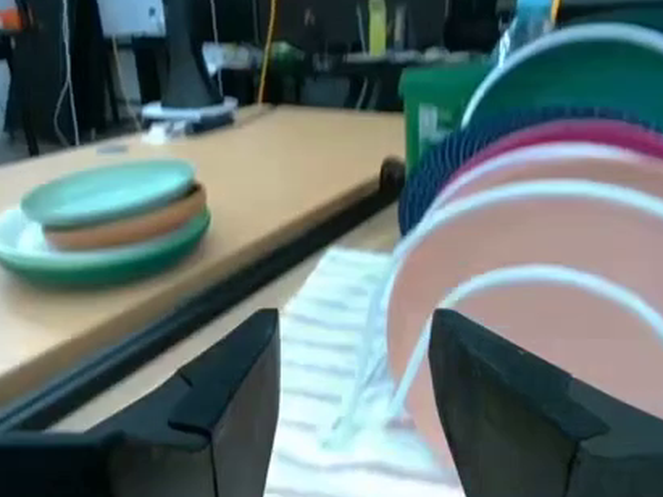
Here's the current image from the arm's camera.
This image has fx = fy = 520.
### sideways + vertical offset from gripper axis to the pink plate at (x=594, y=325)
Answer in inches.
right: 4.8 in, down: 2.4 in

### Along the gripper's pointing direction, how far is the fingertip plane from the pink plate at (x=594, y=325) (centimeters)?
11.7 cm

